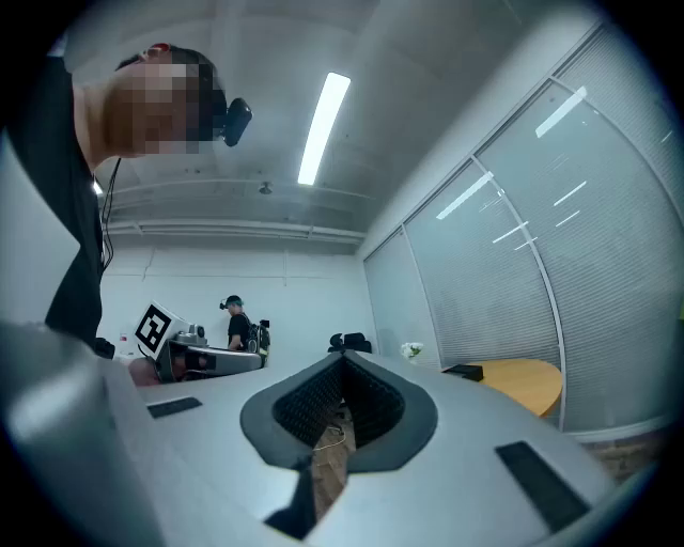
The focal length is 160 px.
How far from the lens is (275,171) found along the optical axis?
2211 millimetres

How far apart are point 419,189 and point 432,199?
9.71 inches

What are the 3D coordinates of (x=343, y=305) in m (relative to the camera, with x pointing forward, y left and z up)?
(2.701, -0.018, -0.554)

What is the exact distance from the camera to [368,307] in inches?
105.70

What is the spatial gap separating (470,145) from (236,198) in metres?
3.349

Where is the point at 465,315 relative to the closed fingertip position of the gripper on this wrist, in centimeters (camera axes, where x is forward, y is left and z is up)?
(110.8, -110.5, -33.5)

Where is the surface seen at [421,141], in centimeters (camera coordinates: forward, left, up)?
(156.4, -98.4, 163.2)

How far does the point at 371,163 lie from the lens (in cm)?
234.2

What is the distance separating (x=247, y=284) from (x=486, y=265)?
296.2cm

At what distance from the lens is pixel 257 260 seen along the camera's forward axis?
8.299 feet

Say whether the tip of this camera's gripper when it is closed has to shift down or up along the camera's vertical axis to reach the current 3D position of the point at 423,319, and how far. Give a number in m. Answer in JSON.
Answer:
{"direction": "down", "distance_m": 0.480}

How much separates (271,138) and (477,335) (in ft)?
10.770

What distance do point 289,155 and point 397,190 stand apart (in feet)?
5.476

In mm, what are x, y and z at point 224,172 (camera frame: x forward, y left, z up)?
(1990, 1872, 1593)

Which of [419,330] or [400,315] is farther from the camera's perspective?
[400,315]

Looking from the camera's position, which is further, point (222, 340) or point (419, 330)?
point (222, 340)

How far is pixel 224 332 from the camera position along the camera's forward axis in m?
1.937

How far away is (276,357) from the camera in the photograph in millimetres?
2055

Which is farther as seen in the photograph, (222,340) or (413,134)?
(222,340)

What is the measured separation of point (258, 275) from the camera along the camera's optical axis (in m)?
2.438

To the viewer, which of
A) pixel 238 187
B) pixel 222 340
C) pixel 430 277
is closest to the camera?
pixel 430 277

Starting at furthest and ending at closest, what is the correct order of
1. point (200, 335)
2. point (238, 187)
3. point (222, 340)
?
point (238, 187) > point (222, 340) > point (200, 335)

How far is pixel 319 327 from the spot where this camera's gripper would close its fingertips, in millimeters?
2486

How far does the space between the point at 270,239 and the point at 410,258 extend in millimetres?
2348

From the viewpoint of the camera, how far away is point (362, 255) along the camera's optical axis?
9.551ft

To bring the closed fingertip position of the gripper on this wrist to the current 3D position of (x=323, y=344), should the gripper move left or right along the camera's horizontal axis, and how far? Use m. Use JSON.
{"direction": "left", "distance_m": 0.288}

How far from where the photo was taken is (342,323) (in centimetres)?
256.7
